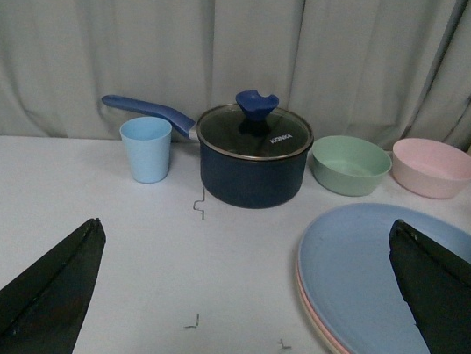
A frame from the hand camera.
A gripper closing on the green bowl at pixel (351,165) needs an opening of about 11.5 cm.
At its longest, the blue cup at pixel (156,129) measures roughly 10.3 cm.
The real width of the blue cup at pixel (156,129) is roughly 6.3 cm.
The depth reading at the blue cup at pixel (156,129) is 55.3 cm.
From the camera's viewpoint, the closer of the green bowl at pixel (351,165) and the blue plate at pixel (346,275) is the blue plate.
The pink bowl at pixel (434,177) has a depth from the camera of 51.0 cm.
